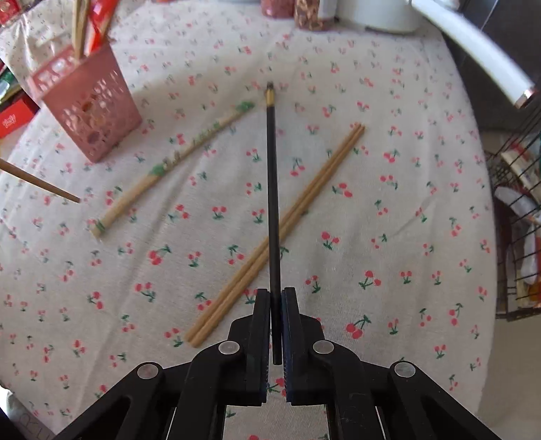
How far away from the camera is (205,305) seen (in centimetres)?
16.8

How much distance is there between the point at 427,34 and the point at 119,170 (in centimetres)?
55.6

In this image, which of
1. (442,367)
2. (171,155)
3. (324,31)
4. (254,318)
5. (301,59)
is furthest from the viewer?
(324,31)

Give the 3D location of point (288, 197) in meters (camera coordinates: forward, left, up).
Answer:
(0.201, -0.014, 0.018)

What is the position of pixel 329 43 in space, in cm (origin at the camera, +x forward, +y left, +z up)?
(28.8, -7.9, 24.1)

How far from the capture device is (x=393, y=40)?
0.306 meters

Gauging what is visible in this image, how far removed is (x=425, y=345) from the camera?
0.153 meters

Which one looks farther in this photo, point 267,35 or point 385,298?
point 267,35

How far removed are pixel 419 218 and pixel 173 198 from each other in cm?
20.6

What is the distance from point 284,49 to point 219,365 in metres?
0.337

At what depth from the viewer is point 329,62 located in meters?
0.271

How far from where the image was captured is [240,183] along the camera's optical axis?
0.672ft

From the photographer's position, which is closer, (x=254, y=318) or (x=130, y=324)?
(x=254, y=318)

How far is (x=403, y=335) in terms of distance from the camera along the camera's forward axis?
158 mm

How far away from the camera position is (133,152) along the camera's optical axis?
0.707ft

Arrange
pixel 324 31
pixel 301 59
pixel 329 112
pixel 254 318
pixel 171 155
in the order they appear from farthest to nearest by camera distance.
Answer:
pixel 324 31 → pixel 301 59 → pixel 329 112 → pixel 171 155 → pixel 254 318

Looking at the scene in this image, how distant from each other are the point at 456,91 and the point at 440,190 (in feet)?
0.681

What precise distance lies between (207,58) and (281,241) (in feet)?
0.803

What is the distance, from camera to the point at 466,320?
0.158 meters

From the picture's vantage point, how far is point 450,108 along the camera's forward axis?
25.6 centimetres

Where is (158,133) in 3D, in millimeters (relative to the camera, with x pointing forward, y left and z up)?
(224, 109, 84)

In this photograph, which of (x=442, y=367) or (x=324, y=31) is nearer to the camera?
(x=442, y=367)

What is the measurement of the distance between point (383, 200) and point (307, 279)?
94mm
